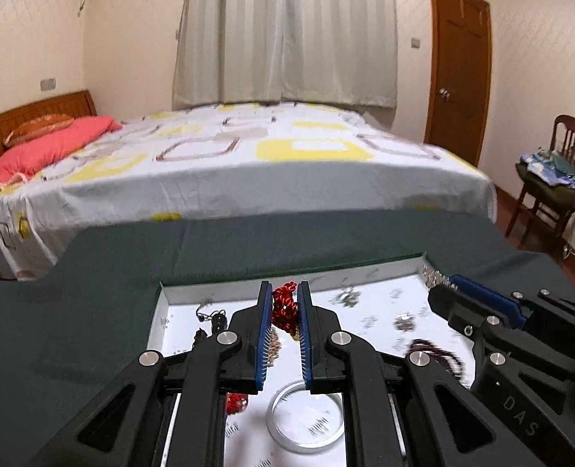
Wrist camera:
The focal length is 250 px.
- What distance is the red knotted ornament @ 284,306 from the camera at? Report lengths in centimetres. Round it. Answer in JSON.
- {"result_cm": 12}
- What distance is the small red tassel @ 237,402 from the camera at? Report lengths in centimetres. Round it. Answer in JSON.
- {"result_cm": 17}
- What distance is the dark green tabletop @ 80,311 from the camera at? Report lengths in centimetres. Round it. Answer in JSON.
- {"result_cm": 24}
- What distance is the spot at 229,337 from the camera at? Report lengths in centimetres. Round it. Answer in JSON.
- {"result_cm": 8}
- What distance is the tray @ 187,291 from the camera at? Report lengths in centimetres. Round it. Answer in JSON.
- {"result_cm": 26}
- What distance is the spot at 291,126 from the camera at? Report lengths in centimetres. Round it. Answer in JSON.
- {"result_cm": 83}
